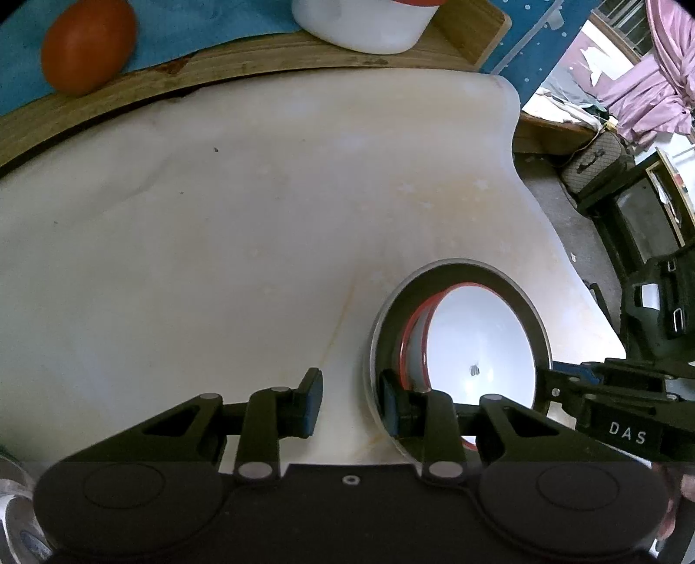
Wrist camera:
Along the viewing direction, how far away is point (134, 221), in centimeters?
About 17.4 centimeters.
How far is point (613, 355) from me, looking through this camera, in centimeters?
That's 26.2 centimeters.
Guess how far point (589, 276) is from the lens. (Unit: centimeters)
Depth: 145.3 centimeters.
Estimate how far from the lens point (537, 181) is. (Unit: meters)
The camera is 1.520 meters from point (537, 181).
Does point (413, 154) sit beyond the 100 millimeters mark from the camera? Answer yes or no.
yes
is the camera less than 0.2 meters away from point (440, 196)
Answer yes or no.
no
